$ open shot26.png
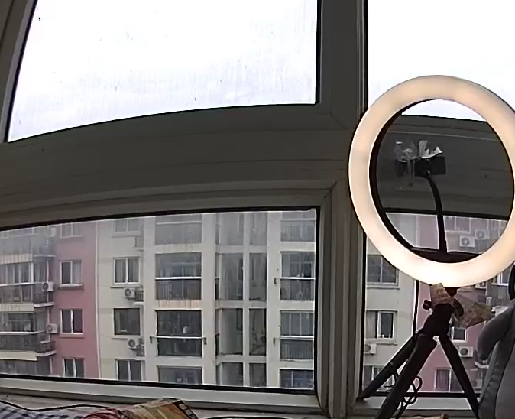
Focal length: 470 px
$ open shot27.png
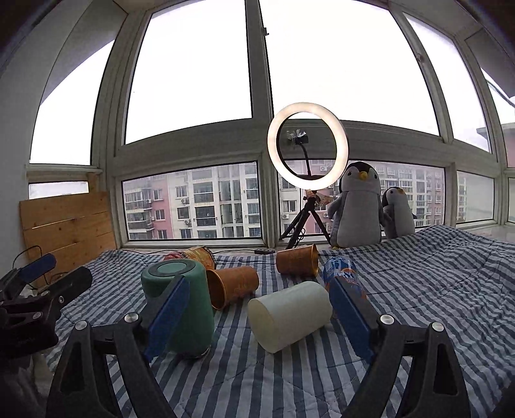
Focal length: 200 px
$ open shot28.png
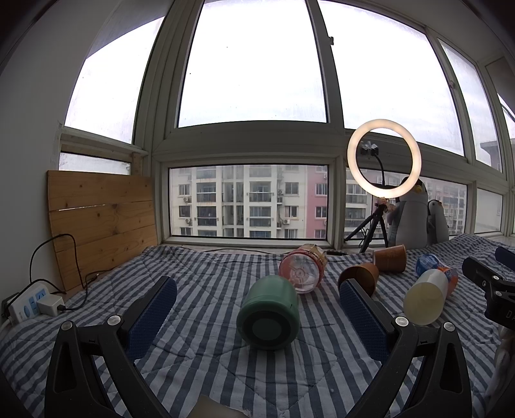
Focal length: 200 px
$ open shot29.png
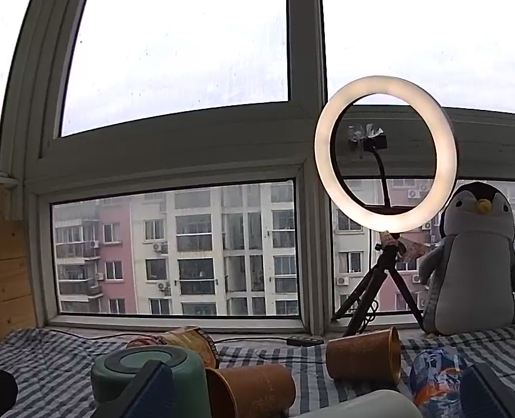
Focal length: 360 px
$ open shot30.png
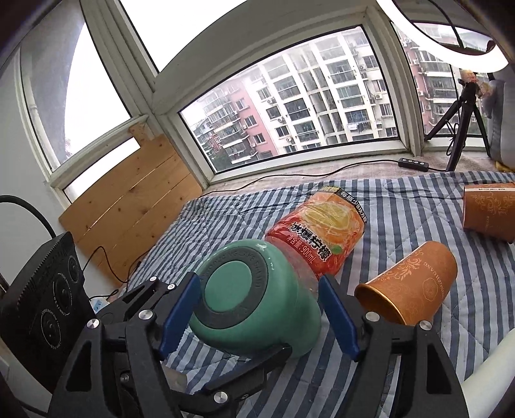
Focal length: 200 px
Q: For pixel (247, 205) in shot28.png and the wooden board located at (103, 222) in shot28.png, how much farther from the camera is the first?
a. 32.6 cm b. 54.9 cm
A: a
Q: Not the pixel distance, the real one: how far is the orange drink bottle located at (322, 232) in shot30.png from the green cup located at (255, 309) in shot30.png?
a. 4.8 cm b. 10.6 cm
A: b
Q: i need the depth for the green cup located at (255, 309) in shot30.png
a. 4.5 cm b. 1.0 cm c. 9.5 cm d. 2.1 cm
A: c
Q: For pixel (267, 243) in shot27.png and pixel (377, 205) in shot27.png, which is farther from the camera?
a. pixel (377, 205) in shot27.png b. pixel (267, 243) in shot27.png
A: b
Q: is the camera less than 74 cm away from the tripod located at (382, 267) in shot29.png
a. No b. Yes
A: b
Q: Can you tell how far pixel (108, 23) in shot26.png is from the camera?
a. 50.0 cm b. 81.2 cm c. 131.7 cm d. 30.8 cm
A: b
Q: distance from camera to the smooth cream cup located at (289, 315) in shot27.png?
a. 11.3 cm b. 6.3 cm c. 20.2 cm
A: c
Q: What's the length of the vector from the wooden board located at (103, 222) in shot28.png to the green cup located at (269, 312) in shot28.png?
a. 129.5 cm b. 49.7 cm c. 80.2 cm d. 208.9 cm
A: b
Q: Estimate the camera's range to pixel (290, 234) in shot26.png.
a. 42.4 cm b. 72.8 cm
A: b
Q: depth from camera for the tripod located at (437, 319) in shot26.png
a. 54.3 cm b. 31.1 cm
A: a
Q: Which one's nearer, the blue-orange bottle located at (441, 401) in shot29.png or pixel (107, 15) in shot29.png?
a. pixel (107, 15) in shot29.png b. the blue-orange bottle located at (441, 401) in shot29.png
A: b
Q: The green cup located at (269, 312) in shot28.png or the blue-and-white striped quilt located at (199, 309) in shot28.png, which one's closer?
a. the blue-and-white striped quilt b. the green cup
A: b
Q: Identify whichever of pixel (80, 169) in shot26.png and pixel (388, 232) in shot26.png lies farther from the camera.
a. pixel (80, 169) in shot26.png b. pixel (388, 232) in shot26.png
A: a
